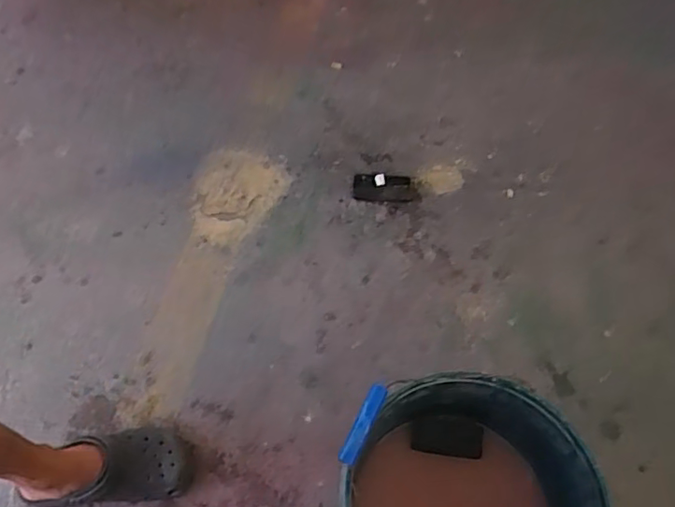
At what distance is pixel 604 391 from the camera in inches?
43.85

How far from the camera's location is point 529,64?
148.5cm

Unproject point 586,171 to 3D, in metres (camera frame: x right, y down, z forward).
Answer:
(0.605, -0.198, 1.420)

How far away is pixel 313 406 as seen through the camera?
1053 millimetres

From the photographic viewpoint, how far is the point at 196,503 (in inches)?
38.12

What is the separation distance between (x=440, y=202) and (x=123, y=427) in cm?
80.4

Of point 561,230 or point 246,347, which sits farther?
point 561,230

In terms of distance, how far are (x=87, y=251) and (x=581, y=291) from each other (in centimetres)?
104.4

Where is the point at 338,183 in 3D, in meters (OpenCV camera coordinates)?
(0.003, -0.157, 1.323)

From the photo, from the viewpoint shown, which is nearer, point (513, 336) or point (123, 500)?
point (123, 500)

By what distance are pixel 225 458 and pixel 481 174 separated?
2.801 ft

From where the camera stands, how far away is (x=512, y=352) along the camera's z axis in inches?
44.86

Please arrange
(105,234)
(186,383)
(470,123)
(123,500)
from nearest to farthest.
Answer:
(123,500) < (186,383) < (105,234) < (470,123)

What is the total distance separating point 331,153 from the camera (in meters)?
1.441

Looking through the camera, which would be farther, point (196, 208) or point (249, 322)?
point (196, 208)

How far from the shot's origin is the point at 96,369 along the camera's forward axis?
1085 mm

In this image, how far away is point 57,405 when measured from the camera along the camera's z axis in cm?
104.9

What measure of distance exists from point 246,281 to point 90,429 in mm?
393

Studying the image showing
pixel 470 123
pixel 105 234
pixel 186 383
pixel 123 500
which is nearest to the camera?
pixel 123 500

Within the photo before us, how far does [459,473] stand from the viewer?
882 mm

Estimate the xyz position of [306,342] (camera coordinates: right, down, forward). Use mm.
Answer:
(-60, 171, 1120)

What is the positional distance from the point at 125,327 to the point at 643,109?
1317 millimetres

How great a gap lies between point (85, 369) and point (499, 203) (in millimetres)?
946
